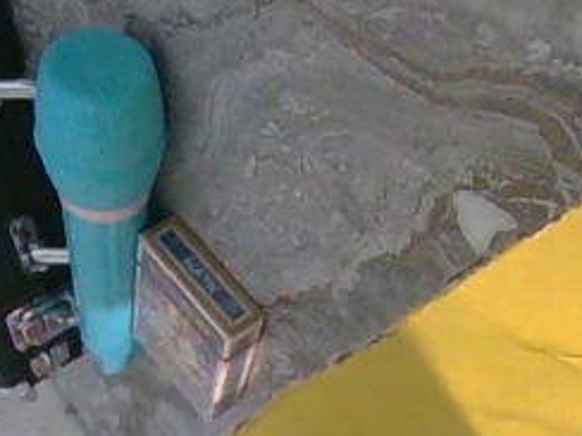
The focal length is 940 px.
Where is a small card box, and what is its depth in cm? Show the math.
Position in the image: (194, 313)
Edge pixels: (138, 256), (246, 380)
Size in pixels = √((246 - 138)² + (380 - 256)²) = 164 px
Physical size ≈ 7.1 cm
Distance from the camera = focal length × physical size / size in pixels = 940 × 7.1 / 164 = 40.7 cm
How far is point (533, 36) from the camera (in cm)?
20.6
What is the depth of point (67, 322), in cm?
50.2
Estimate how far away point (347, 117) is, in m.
0.27
